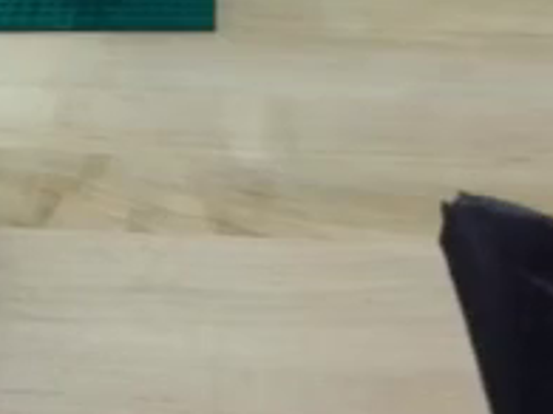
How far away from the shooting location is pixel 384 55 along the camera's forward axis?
0.496 metres

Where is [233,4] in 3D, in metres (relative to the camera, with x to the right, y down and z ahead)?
(-0.022, -0.104, 0.526)

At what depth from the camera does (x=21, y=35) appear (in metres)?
0.499

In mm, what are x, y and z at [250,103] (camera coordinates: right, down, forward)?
(-12, -47, 467)

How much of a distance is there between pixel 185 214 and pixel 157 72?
0.318 feet

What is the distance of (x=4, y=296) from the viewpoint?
0.377m

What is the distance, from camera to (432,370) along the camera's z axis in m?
0.362

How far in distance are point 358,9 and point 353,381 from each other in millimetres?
232

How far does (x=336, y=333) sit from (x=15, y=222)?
134 millimetres

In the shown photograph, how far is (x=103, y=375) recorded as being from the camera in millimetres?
354

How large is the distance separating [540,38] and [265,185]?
0.573 ft

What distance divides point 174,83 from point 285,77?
0.052 meters

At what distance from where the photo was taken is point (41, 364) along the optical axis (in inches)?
14.00

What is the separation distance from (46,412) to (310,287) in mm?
106

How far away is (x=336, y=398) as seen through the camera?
0.351m

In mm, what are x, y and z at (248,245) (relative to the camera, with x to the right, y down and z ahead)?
(-12, 15, 402)

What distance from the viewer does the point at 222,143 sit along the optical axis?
44.6cm

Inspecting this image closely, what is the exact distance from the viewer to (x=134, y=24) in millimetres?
506
